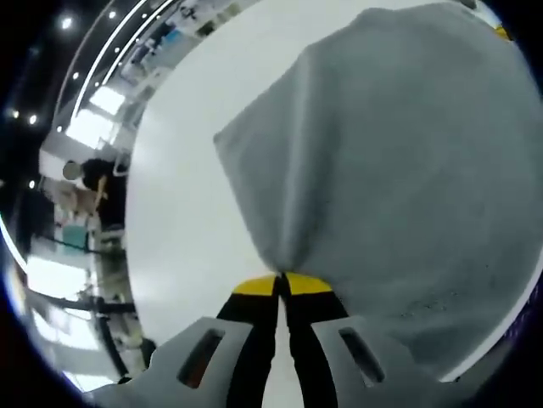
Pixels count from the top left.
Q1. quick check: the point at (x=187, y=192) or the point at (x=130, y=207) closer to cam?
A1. The point at (x=187, y=192)

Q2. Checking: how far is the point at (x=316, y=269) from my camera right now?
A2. Roughly 11.3 cm

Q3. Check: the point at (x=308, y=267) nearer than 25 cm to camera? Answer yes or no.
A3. Yes

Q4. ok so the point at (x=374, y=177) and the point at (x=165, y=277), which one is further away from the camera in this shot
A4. The point at (x=165, y=277)

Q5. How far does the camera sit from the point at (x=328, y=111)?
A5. Roughly 13.4 cm

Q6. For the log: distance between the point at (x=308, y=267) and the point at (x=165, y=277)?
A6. Roughly 19.1 cm

